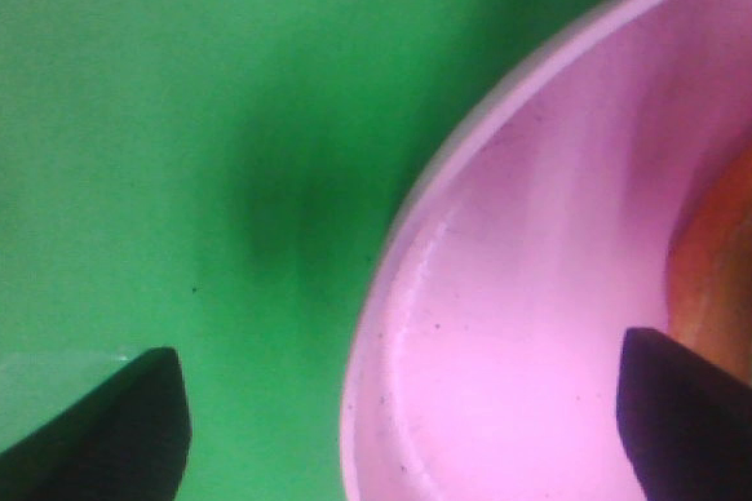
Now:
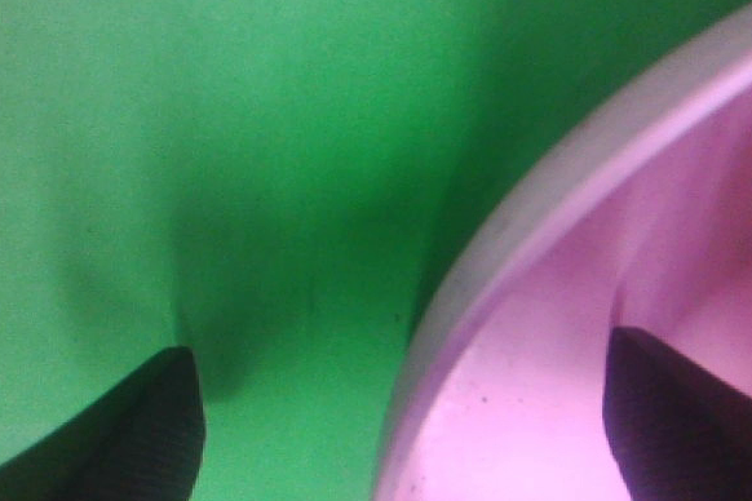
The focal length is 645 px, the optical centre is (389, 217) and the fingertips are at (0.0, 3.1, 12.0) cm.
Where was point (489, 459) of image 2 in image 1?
[444, 386]
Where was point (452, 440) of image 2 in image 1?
[414, 361]
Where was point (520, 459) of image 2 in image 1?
[469, 386]
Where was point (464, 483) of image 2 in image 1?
[424, 408]
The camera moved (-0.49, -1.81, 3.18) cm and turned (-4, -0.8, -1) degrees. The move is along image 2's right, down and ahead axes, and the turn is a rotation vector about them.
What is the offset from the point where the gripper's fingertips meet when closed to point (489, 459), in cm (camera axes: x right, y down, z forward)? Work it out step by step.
In image 1: (444, 386)
Lens distortion: small
With the camera's turn undone = (444, 386) rotated by (4, 0.8, 1) degrees = (450, 340)
Shift in y = 340 - 459 = -119 px
Pixels from centre = 340 - 217 = 123 px
Depth = (focal length · move down - pixels from centre · move ahead) / shift = (645 · (-1.81) - 123 · 3.18) / (-119) = (-1167.45 - 391.14) / (-119) = -1558.59 / (-119) = 13.1 cm
Right of the camera = (x - centre x) · depth / focal length = (489 - 389) · 13.1 / 645 = 2.0 cm
Down from the camera = (y - centre y) · depth / focal length = (459 - 217) · 13.1 / 645 = 4.9 cm
Offset = (right, down, depth) - fingertips = (2.0, 4.9, 13.1) - (0.0, 3.1, 12.0) = (2.0, 1.8, 1.1) cm
If I closed now, would that point be between the fingertips? no
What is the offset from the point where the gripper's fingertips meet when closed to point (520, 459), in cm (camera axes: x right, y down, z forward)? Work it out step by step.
In image 1: (469, 386)
Lens distortion: small
With the camera's turn undone = (469, 386) rotated by (4, 0.8, 1) degrees = (474, 340)
Shift in y = 340 - 459 = -119 px
Pixels from centre = 340 - 217 = 123 px
Depth = (focal length · move down - pixels from centre · move ahead) / shift = (645 · (-1.81) - 123 · 3.18) / (-119) = (-1167.45 - 391.14) / (-119) = -1558.59 / (-119) = 13.1 cm
Right of the camera = (x - centre x) · depth / focal length = (520 - 389) · 13.1 / 645 = 2.7 cm
Down from the camera = (y - centre y) · depth / focal length = (459 - 217) · 13.1 / 645 = 4.9 cm
Offset = (right, down, depth) - fingertips = (2.7, 4.9, 13.1) - (0.0, 3.1, 12.0) = (2.7, 1.8, 1.1) cm
If I closed now, would that point be between the fingertips? no
